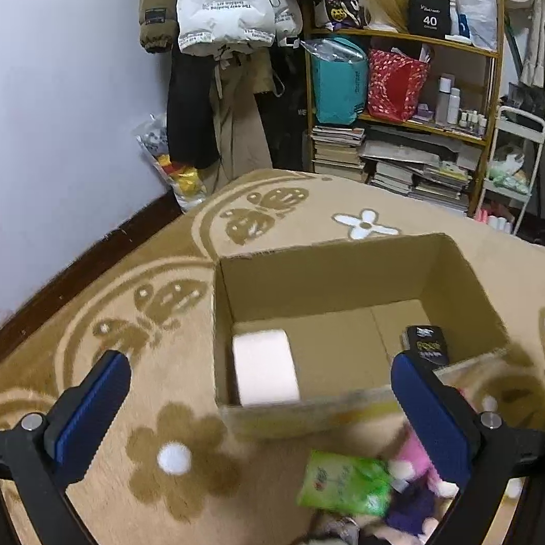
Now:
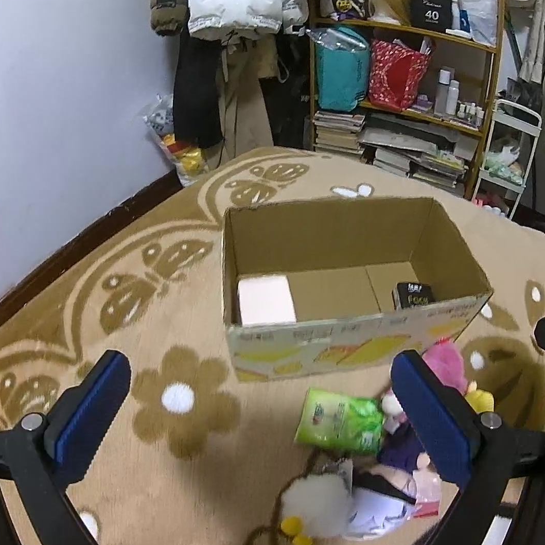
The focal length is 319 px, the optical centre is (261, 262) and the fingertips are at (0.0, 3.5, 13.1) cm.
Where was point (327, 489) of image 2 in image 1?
out of view
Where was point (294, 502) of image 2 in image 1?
out of view
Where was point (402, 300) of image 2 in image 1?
[411, 344]
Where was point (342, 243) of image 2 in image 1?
[346, 287]
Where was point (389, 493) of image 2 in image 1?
out of view
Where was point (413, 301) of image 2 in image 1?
[423, 348]
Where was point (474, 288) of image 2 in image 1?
[491, 339]
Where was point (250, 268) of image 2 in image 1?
[246, 315]
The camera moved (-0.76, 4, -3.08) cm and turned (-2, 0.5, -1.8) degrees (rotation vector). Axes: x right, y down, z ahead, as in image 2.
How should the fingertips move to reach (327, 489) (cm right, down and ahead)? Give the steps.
In image 1: out of view, so can't triangulate
Estimated depth ≈ 19.0 cm
Right of the camera ≈ 4.9 cm
Down from the camera ≈ 17.1 cm
From the fingertips = (right, down, depth) − fingertips = (4.9, 17.1, 19.0) − (0.0, 3.5, 13.1) = (4.9, 13.6, 5.9) cm
Between the fingers? no
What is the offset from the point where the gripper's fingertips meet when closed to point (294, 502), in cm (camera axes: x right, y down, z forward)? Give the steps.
In image 1: out of view, so can't triangulate
Estimated depth ≈ 18.7 cm
Right of the camera ≈ 2.5 cm
Down from the camera ≈ 18.0 cm
From the fingertips = (right, down, depth) − fingertips = (2.5, 18.0, 18.7) − (0.0, 3.5, 13.1) = (2.5, 14.5, 5.6) cm
Between the fingers? no
